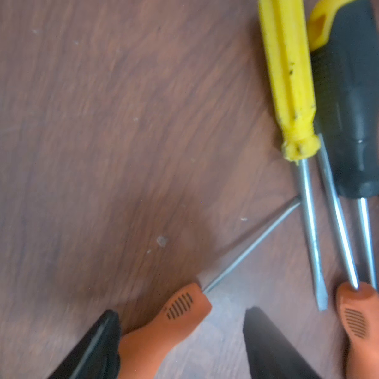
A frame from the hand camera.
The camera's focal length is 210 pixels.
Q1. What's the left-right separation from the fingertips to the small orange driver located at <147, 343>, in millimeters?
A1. Left 17 mm.

